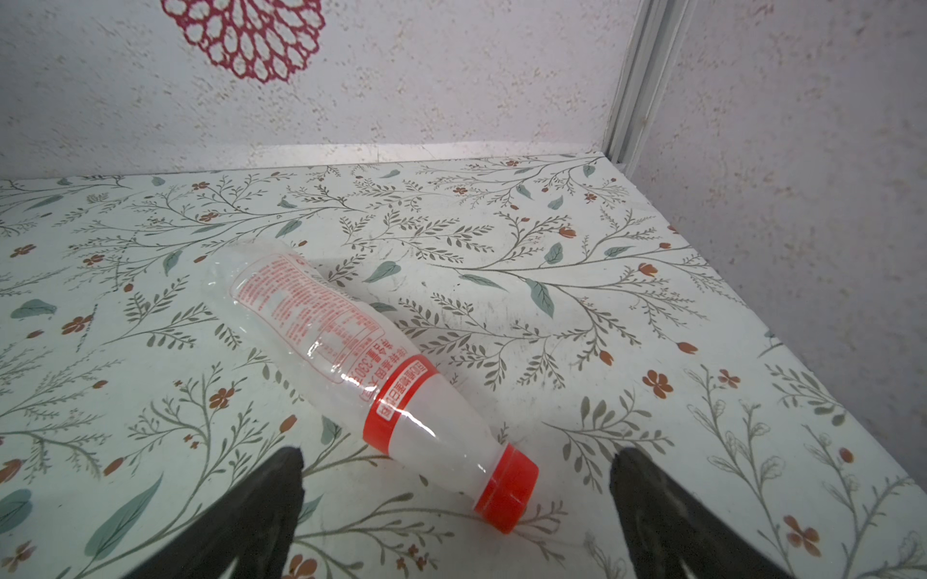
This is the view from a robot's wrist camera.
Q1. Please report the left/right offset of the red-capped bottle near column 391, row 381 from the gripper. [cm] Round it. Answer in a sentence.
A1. Laterally, the red-capped bottle near column 391, row 381 lies away from the gripper tips by 3 centimetres to the left.

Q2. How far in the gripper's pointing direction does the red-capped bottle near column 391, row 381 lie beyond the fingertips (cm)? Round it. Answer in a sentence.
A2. In the gripper's forward direction, the gap from the tips to the red-capped bottle near column 391, row 381 measures 5 centimetres.

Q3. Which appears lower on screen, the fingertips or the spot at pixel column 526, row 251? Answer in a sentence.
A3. In the image, the fingertips appear lower than the spot at pixel column 526, row 251.

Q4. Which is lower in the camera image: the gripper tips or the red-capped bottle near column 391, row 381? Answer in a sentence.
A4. The gripper tips are lower in the camera image.

